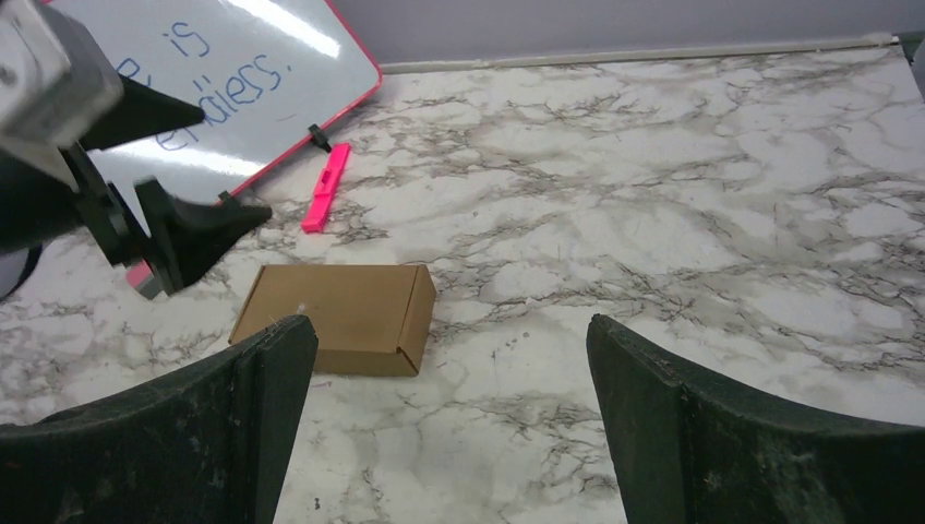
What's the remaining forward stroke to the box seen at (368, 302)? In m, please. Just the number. 0.174
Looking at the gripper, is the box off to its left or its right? left
